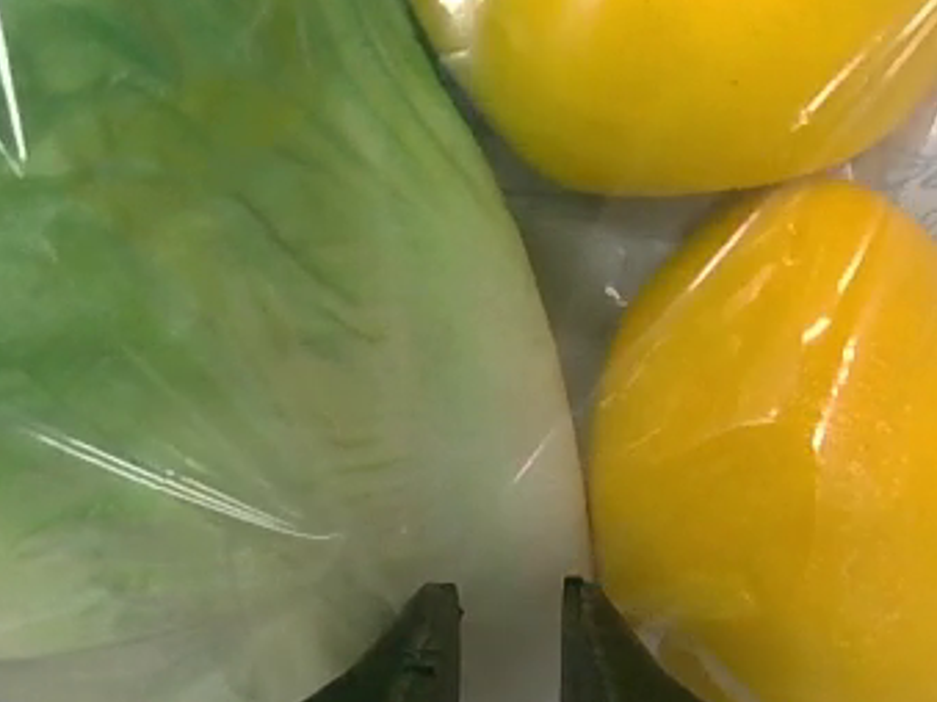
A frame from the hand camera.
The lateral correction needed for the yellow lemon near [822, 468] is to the right.
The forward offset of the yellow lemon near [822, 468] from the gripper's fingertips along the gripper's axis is 0.014 meters.
